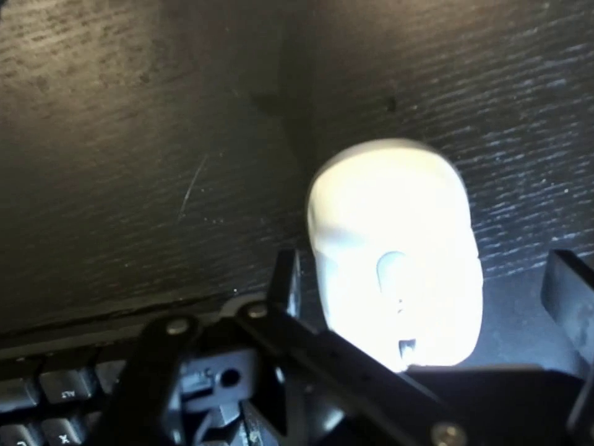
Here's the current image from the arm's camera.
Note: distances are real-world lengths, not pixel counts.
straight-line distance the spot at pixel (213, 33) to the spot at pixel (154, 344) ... 0.13 m
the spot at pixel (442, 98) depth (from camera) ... 0.18 m
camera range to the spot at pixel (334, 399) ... 0.08 m
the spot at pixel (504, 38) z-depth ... 0.17 m
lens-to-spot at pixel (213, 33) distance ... 0.18 m
